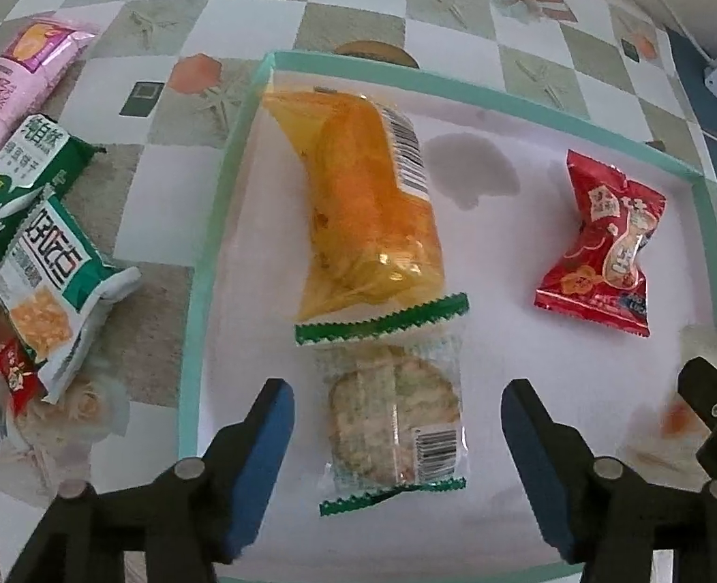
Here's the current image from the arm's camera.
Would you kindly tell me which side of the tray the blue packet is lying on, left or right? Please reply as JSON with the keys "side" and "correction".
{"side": "right", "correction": "There is no blue packet in the tray; the packet on the right side is red."}
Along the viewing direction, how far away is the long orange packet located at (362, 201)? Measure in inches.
About 5.7in
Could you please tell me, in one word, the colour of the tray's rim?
Green
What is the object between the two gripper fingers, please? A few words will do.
A round biscuit in clear wrapping
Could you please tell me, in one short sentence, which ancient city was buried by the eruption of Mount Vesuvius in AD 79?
The Roman city of Pompeii was buried by the eruption.
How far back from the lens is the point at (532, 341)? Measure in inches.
About 7.4in
